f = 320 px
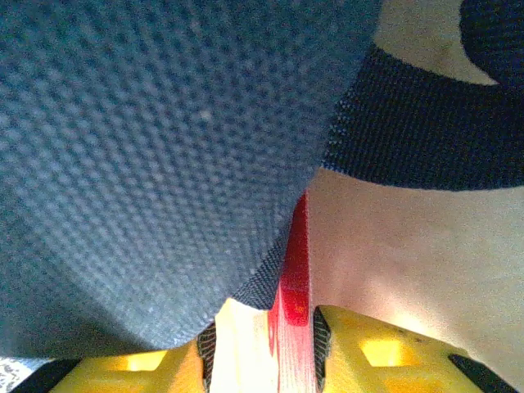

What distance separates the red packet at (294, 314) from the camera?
I'd estimate 105 millimetres.
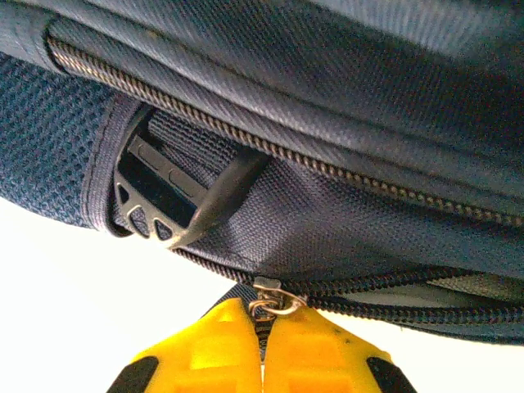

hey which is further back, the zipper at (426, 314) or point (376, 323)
Point (376, 323), I'd say.
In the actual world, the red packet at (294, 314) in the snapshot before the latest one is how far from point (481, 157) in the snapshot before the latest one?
It comes to 69 millimetres.
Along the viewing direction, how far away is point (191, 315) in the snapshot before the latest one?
61 millimetres, roughly.
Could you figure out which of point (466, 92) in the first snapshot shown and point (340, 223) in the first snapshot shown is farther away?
Point (340, 223) in the first snapshot shown is deeper.
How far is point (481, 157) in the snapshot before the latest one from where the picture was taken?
The camera is 73 millimetres from point (481, 157) in the snapshot before the latest one.
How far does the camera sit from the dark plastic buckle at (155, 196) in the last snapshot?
Roughly 83 millimetres from the viewpoint.
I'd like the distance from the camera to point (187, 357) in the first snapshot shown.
Its depth is about 70 millimetres.
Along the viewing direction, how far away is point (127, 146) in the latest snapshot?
Maybe 83 millimetres.
